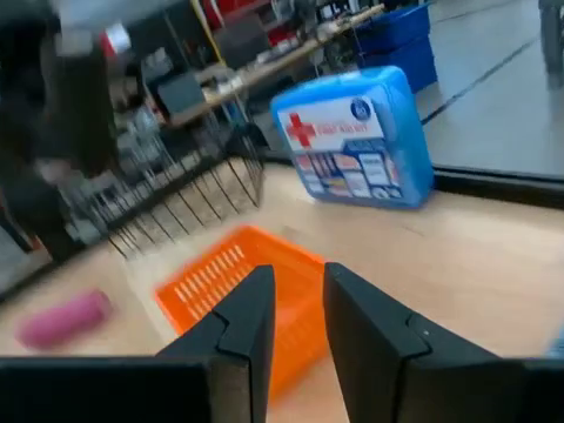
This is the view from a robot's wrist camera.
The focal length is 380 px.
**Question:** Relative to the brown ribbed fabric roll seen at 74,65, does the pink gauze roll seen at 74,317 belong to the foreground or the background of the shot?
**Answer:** the background

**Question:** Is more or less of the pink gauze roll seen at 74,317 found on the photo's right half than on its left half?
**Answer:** less

